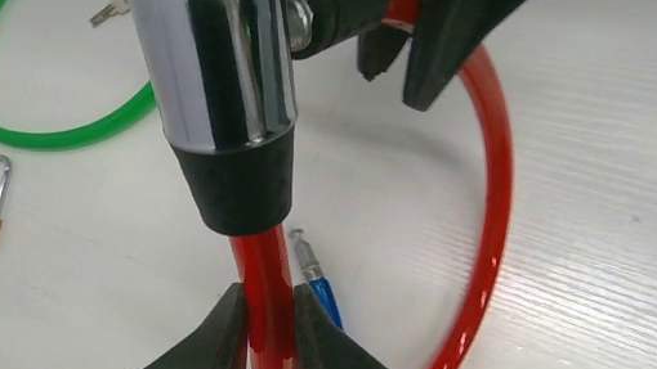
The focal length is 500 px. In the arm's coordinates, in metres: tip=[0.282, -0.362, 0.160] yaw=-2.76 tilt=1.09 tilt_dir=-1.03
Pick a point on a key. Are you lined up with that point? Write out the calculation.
Key: pixel (116, 10)
Spot straight below the gripper: (345, 308)
Error right in the image ≈ -0.163 m
Error up in the image ≈ 0.216 m
Image right, in the arm's axes = (cos(yaw), sin(yaw)) = (cos(-2.76), sin(-2.76)) = (-0.928, -0.372)
Image up, in the arm's axes = (-sin(yaw), cos(yaw)) = (0.372, -0.928)
Move = error right × image right + error up × image up = -0.163 × (-0.928, -0.372) + 0.216 × (0.372, -0.928) = (0.232, -0.140) m
Goal = tip + move = (0.282, -0.362) + (0.232, -0.140) = (0.514, -0.502) m
Length of the move = √(0.232² + (-0.140)²) = 0.271 m
Lined up (within 0.02 m)? 0.271 ≥ 0.02, so no
